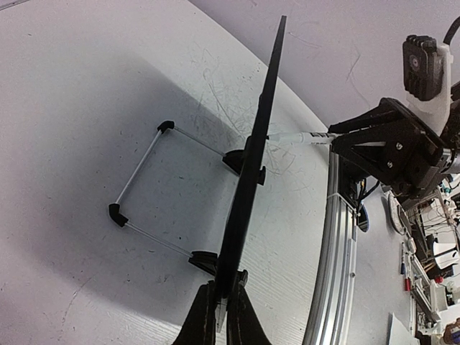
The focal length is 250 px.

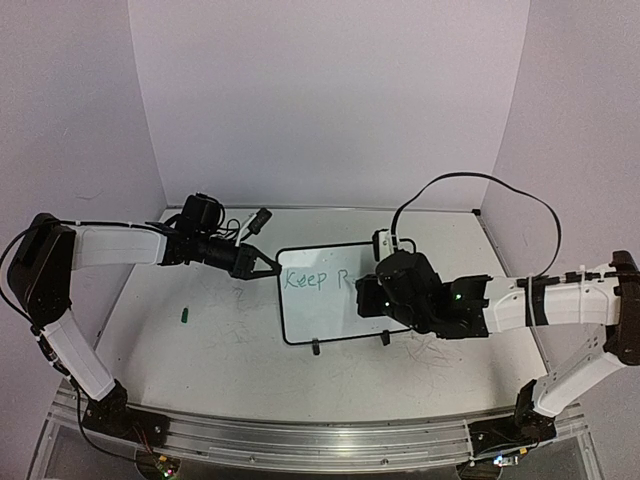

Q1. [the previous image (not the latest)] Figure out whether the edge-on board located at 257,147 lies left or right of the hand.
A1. right

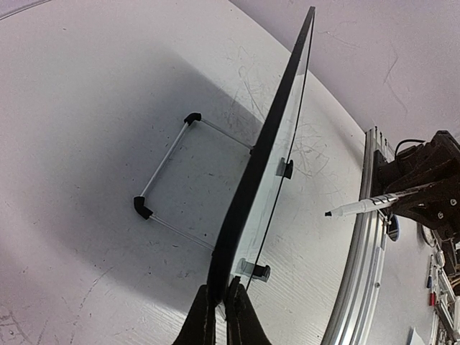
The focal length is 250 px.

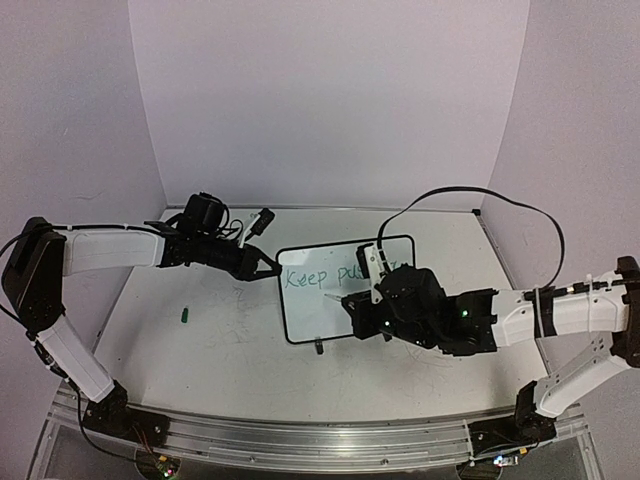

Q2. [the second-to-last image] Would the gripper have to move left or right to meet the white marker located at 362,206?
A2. right

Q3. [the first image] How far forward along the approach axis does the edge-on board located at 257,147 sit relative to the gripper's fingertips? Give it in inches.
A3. 0.9 inches

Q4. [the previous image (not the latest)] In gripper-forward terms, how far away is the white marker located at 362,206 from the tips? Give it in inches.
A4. 3.0 inches

